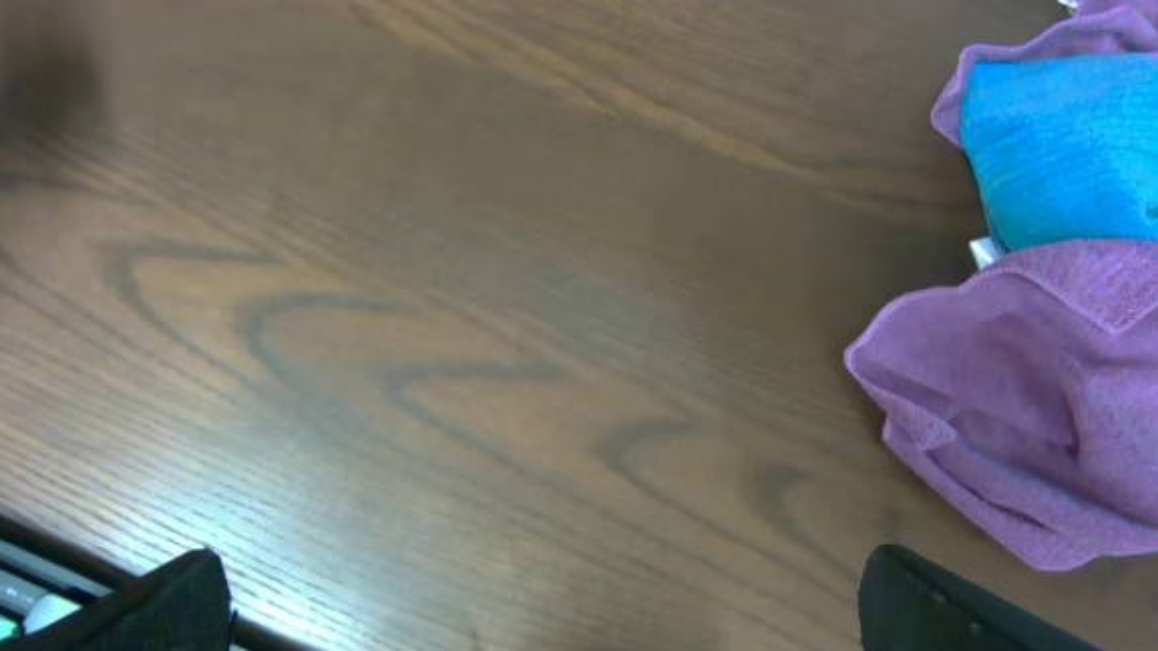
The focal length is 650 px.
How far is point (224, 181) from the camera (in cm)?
42.6
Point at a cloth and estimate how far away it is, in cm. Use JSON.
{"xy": [1016, 368], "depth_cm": 37.3}
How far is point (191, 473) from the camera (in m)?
0.385
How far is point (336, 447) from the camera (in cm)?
39.0
